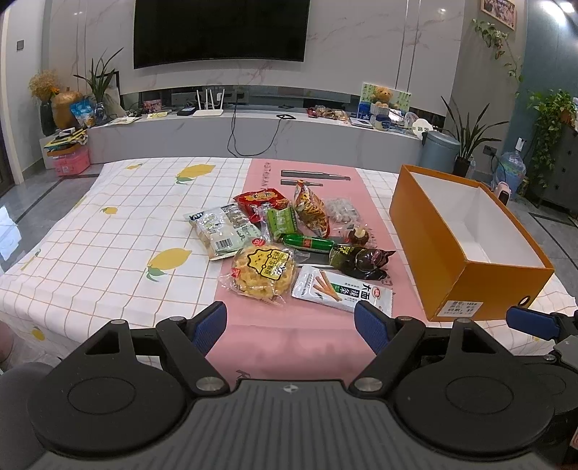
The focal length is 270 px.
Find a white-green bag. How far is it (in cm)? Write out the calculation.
Position in the image: (221, 231)
Endpoints: (201, 241), (246, 216)
Apparent size = sqrt((246 - 201)^2 + (241 - 216)^2) = 51 px
Real size ≈ 8.7 cm
Depth = focal length * real size / apparent size = 270 * 8.7 / 51 = 46.1 cm
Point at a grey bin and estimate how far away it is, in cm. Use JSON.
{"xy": [439, 152], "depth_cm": 146.1}
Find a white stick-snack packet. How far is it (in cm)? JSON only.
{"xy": [340, 286], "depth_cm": 36.4}
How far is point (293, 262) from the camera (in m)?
0.383
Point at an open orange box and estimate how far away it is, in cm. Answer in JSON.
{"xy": [465, 274], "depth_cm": 27.3}
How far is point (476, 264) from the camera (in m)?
0.264
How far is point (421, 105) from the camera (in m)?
1.698
